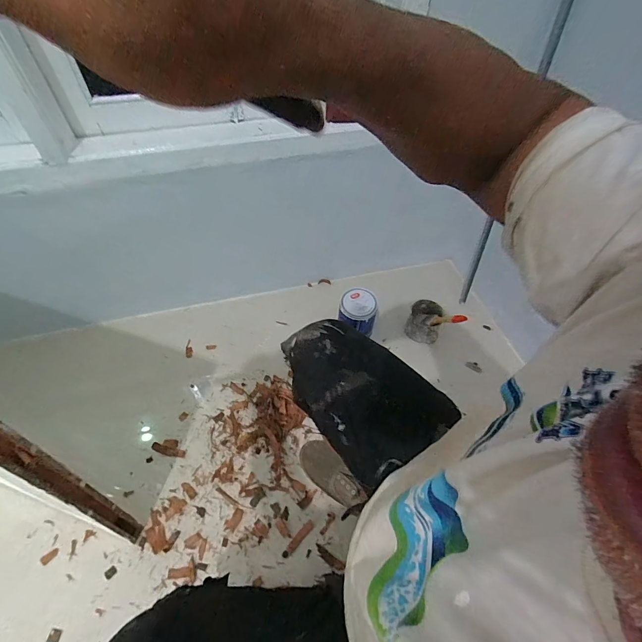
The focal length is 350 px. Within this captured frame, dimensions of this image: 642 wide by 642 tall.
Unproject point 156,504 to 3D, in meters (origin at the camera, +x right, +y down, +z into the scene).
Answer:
(-0.367, 0.408, 0.775)

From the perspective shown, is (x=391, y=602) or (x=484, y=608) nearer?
(x=484, y=608)

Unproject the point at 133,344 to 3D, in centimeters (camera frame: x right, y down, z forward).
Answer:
(-54.5, 6.9, 101.5)

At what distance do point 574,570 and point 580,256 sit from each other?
17.7cm

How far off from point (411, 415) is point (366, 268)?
855 millimetres

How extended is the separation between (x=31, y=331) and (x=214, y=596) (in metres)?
0.969

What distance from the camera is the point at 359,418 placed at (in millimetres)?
511

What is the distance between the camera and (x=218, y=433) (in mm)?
881

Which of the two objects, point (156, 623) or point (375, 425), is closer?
point (156, 623)

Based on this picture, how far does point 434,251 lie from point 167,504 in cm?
110.8

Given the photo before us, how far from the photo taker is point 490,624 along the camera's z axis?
16.9cm

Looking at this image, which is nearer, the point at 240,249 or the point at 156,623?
the point at 156,623

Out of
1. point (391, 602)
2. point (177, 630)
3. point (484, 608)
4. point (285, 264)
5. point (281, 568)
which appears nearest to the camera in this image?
point (484, 608)

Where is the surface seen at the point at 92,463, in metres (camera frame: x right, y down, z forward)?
(-0.521, 0.325, 0.795)

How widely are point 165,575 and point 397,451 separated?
22.68 inches

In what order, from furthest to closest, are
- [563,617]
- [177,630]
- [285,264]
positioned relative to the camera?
[285,264], [177,630], [563,617]

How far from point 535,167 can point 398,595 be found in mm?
325

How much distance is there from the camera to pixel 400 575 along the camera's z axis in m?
0.283

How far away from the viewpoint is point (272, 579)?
0.711m

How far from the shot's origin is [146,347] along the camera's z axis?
3.343 ft

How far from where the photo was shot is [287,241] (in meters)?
1.115

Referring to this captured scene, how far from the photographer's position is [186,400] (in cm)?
92.5

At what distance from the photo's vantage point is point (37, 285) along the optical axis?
3.051ft
